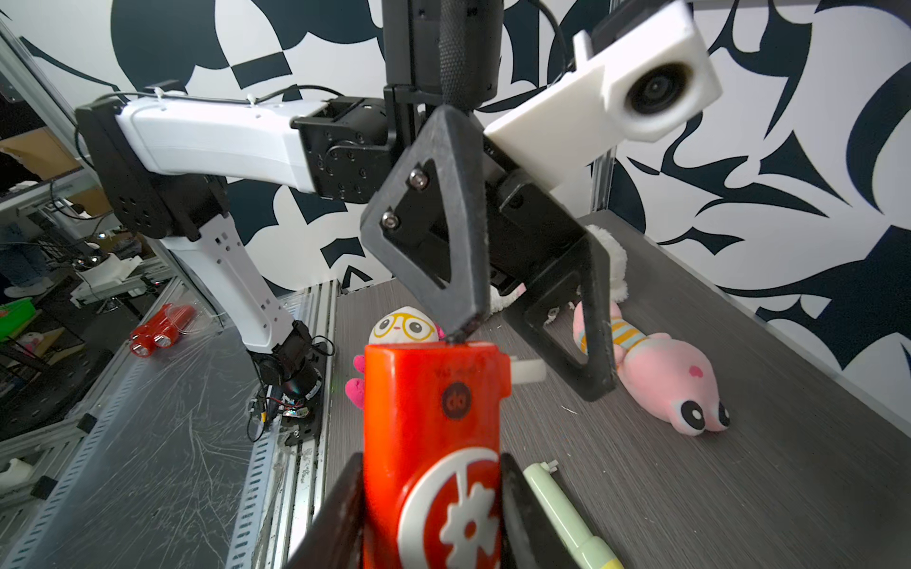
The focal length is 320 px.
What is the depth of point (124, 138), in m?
0.29
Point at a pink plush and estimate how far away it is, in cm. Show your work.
Location: (665, 372)
Edges: (642, 407), (684, 342)
Size in the image = √((684 − 642)² + (407 − 342)²) = 77 px
True size ≈ 9.4 cm
Distance from the camera = focal length × true size ÷ size in the image = 320 × 9.4 ÷ 77 = 39.1 cm
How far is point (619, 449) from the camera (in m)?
0.42
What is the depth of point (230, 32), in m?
0.54
